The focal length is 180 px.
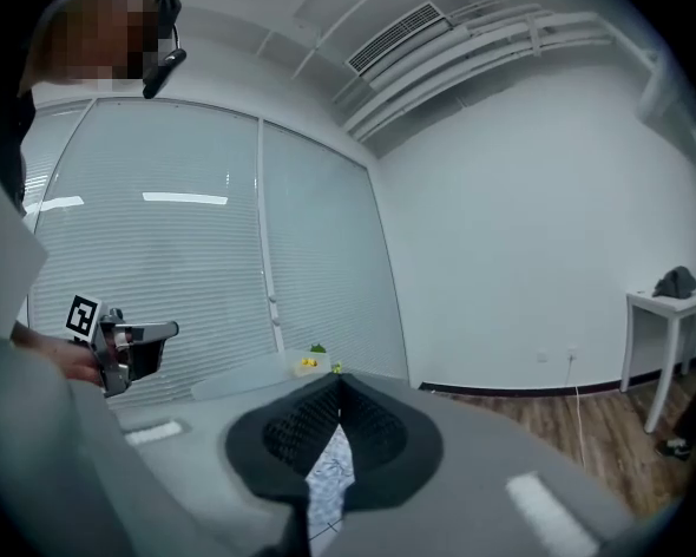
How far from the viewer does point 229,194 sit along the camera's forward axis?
71.5 centimetres

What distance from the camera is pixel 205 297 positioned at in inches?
23.16

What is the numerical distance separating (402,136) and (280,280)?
1.938 metres

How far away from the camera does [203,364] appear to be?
0.525 metres

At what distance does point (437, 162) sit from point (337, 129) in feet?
3.164

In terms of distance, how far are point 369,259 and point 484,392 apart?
1.618m

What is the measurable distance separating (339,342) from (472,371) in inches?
48.37

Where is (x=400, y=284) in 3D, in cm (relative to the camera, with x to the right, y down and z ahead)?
(47.4, 5.7, 157.4)

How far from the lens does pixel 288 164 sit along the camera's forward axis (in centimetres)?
98.2

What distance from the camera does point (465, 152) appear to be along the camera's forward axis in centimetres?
119.9

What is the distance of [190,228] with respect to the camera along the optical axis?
22.74 inches

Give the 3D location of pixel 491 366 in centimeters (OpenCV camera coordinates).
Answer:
(119.2, 71.0, 115.2)

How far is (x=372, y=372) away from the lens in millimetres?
1164

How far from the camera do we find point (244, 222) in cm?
75.4

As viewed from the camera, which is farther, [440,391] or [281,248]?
[440,391]

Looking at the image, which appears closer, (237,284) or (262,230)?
(237,284)

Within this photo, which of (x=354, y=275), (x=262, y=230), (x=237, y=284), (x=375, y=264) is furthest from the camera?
(x=375, y=264)

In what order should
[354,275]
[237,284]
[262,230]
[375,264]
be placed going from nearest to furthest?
[237,284]
[262,230]
[354,275]
[375,264]

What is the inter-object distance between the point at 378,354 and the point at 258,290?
37.31 inches

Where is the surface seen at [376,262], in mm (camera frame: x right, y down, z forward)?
(234, -129, 1427)

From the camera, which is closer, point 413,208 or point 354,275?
point 354,275

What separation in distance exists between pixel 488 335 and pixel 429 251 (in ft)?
2.772

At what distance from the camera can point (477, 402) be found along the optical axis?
1.210 m
